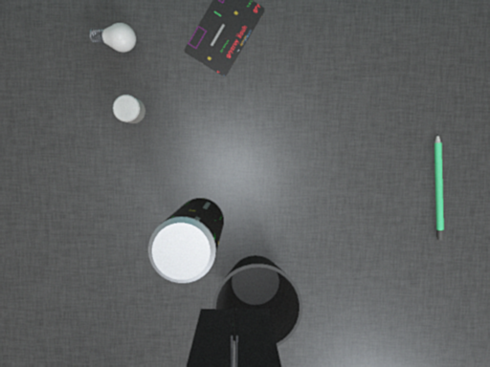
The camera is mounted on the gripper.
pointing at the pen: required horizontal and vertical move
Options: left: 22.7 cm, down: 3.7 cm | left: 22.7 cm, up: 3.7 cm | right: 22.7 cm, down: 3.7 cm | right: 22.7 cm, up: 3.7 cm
right: 22.7 cm, up: 3.7 cm
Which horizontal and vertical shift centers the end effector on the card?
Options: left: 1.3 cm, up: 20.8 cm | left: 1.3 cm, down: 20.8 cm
left: 1.3 cm, up: 20.8 cm
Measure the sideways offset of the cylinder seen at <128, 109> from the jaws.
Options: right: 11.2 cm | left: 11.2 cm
left: 11.2 cm
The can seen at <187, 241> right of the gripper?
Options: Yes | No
No
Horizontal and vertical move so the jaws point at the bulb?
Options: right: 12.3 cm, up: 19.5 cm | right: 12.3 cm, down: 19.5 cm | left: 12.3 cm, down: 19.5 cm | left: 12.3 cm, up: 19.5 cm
left: 12.3 cm, up: 19.5 cm
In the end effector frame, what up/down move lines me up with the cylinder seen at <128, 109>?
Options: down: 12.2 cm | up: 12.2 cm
up: 12.2 cm
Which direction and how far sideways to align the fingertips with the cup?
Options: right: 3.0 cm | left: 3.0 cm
right: 3.0 cm
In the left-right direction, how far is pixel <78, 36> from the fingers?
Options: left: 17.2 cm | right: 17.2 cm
left: 17.2 cm
